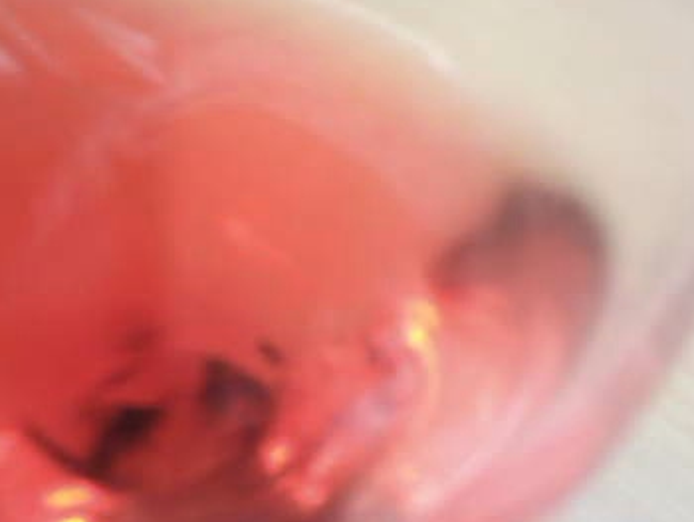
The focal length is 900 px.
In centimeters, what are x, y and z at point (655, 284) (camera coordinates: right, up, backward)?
(9.1, -0.7, -27.9)

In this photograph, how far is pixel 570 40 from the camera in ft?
1.370

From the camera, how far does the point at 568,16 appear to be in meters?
0.440

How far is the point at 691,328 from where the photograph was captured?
0.871 feet

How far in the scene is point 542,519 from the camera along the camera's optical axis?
215 mm

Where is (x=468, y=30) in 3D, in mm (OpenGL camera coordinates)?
(58, 110, -428)

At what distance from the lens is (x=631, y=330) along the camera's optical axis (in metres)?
0.260

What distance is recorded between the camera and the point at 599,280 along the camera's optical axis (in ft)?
0.898

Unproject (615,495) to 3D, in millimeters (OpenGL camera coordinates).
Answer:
(62, -54, -220)

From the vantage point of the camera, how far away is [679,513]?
0.216m

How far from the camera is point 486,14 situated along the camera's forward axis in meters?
0.444

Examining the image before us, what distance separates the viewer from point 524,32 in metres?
0.425
